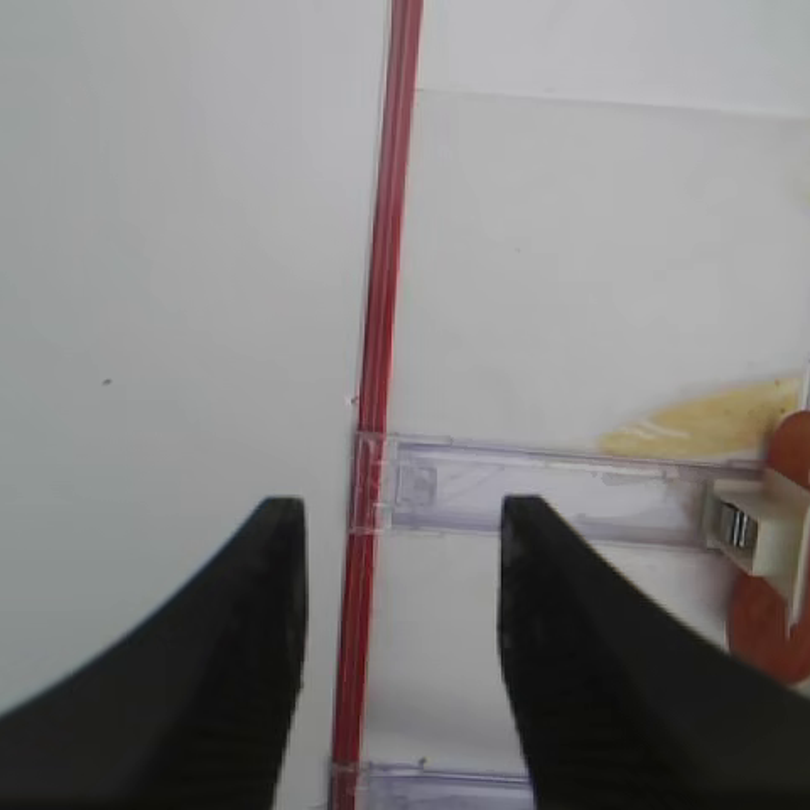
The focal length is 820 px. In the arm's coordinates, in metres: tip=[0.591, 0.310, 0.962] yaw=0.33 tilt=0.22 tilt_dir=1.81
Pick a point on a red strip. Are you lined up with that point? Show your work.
Red strip: at (346, 734)
Where the gripper would land: (385, 364)
Gap right in the image ~ -0.016 m
Gap up in the image ~ -0.149 m
Image right, in the arm's axes = (cos(yaw), sin(yaw)) = (cos(0.33), sin(0.33)) = (0.946, 0.324)
Image up, in the arm's axes = (-sin(yaw), cos(yaw)) = (-0.324, 0.946)
Move = gap right * image right + gap up * image up = -0.016 * (0.946, 0.324) + (-0.149) * (-0.324, 0.946) = (0.033, -0.146) m
Goal = tip + move = (0.591, 0.310) + (0.033, -0.146) = (0.624, 0.164) m
Length of the move = sqrt(0.033**2 + (-0.146)**2) = 0.150 m
Lined up (within 0.02 m)? 0.150 >= 0.02, so no
